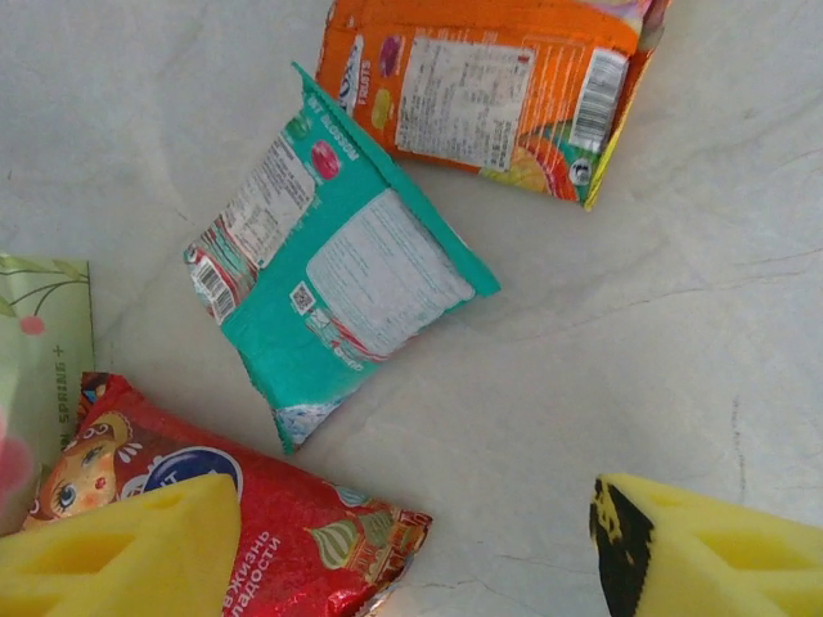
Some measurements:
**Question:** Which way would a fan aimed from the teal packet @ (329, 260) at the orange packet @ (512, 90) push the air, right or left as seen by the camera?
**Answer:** Right

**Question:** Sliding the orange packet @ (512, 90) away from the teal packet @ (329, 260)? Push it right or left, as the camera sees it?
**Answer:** Right

